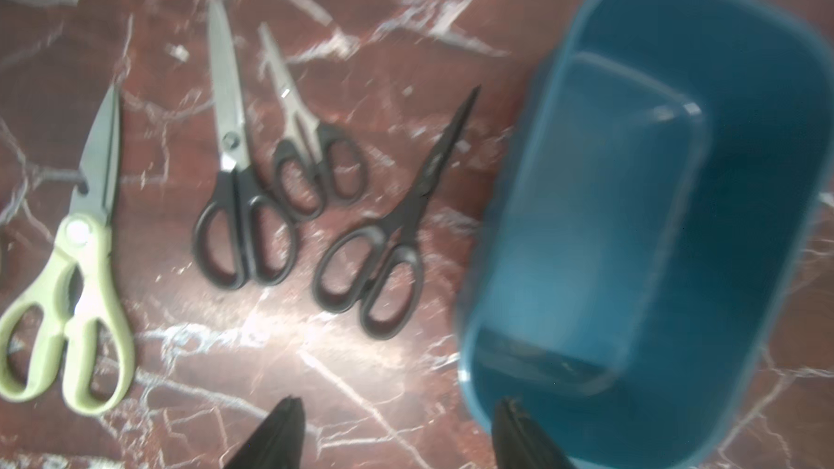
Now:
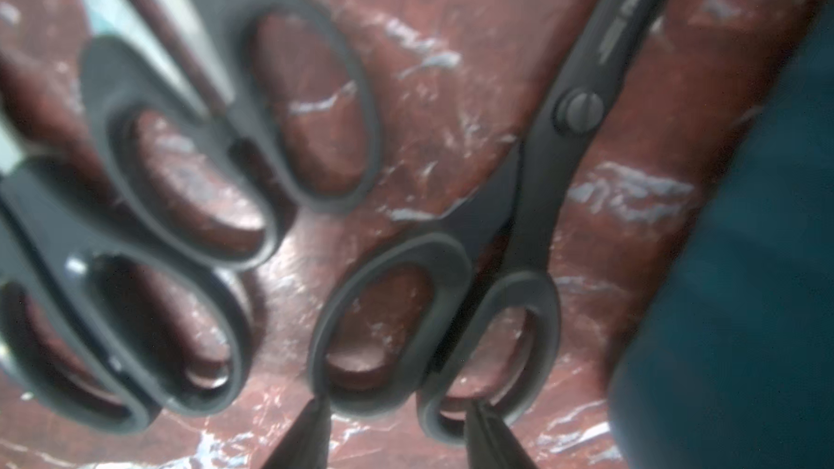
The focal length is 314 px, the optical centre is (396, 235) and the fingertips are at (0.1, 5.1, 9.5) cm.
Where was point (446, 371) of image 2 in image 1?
[372, 292]
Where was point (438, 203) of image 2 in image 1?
[382, 210]
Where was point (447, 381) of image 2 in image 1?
[372, 299]
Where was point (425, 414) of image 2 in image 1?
[360, 316]
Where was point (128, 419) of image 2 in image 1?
[233, 282]
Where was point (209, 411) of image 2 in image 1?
[270, 284]
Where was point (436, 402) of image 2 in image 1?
[366, 311]
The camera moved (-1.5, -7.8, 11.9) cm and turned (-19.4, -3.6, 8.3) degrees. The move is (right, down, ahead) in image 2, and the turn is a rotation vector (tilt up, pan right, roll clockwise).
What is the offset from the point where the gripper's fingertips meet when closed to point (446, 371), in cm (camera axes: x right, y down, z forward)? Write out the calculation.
Same point in image 1: (372, 292)
Lens distortion: small
Corrected for the turn = (372, 292) rotated by (19.4, 3.6, -8.3) degrees = (393, 186)
Disparity in y = 186 - 371 = -185 px
Pixels from centre = 186 - 235 = -49 px
Depth = (focal length × move down - pixels from centre × move ahead) / disparity = (314 × (-7.8) - (-49) × 11.9) / (-185) = (-2449.2 - (-583.1)) / (-185) = -1866.1 / (-185) = 10.1 cm
Right of the camera ≈ 1.6 cm
Down from the camera ≈ 4.1 cm
From the fingertips = (right, down, depth) - fingertips = (1.6, 4.1, 10.1) - (0.1, 5.1, 9.5) = (1.5, -1.0, 0.6) cm
Would the fingertips close on that exact spot? maybe
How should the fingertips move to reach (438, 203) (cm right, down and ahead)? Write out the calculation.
Same point in image 1: (382, 210)
Lens distortion: small
Corrected for the turn = (382, 210) rotated by (19.4, 3.6, -8.3) degrees = (390, 97)
Disparity in y = 97 - 203 = -106 px
Pixels from centre = 97 - 235 = -138 px
Depth = (focal length × move down - pixels from centre × move ahead) / disparity = (314 × (-7.8) - (-138) × 11.9) / (-106) = (-2449.2 - (-1642.2)) / (-106) = -807 / (-106) = 7.6 cm
Right of the camera = (x - centre x) × depth / focal length = (438 - 396) × 7.6 / 314 = 1.0 cm
Down from the camera = (y - centre y) × depth / focal length = (203 - 235) × 7.6 / 314 = -0.8 cm
From the fingertips = (right, down, depth) - fingertips = (1.0, -0.8, 7.6) - (0.1, 5.1, 9.5) = (0.9, -5.9, -1.9) cm
Would the fingertips close on that exact spot? no
